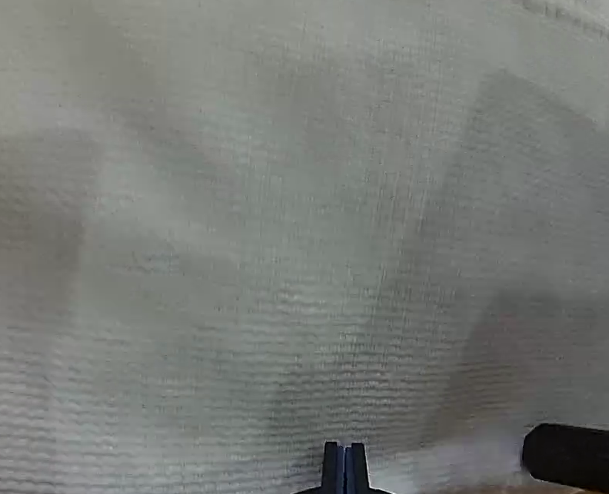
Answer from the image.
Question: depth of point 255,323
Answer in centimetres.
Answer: approximately 11.5 cm

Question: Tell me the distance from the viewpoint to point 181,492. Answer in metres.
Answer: approximately 0.103 m

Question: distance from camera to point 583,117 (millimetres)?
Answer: approximately 144 mm

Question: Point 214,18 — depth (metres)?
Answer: approximately 0.115 m

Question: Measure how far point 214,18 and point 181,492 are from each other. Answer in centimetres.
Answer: approximately 12.2 cm

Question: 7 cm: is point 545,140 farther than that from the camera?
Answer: yep

